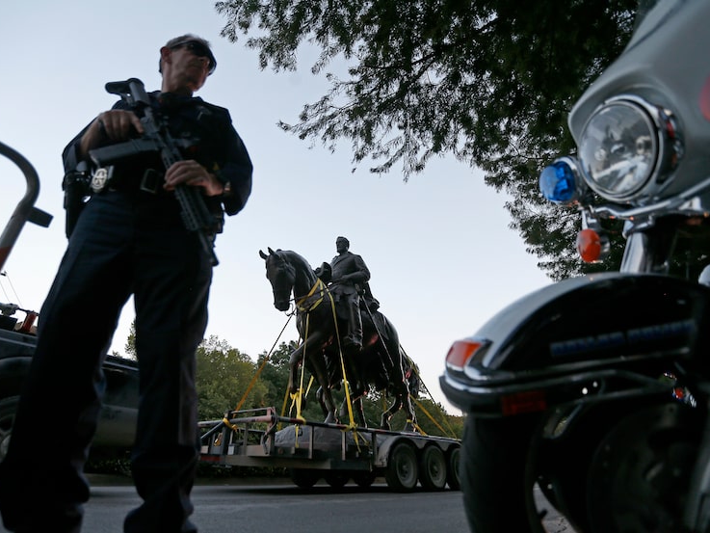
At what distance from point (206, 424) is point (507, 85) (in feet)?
20.1

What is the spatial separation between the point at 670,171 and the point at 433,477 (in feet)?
28.8

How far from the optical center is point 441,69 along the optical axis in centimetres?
796

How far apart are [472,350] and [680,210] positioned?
25.3 inches

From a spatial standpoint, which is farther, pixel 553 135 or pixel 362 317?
pixel 362 317

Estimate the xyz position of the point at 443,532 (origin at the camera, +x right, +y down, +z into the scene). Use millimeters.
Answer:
(519, 1560, 3922)

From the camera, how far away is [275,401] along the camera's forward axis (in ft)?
142

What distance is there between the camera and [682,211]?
5.39ft

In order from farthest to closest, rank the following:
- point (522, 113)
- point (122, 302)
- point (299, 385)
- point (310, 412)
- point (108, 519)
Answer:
1. point (310, 412)
2. point (299, 385)
3. point (522, 113)
4. point (108, 519)
5. point (122, 302)

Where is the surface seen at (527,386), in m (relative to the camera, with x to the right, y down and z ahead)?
(0.36, 0.25, 1.40)

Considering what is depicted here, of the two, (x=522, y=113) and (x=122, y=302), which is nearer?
(x=122, y=302)

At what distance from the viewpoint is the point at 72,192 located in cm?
238

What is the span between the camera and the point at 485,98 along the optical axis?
813 centimetres

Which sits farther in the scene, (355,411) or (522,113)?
(355,411)

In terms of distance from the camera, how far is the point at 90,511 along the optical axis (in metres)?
4.44

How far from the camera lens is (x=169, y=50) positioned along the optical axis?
102 inches

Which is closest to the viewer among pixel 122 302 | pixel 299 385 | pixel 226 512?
pixel 122 302

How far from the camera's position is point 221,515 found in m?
4.63

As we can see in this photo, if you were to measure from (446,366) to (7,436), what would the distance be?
16.1 ft

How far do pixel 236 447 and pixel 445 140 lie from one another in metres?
4.87

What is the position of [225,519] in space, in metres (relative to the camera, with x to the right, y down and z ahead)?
(-0.84, 1.65, 4.32)

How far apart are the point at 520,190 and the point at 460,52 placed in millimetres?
4287

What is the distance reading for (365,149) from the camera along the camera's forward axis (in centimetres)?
859
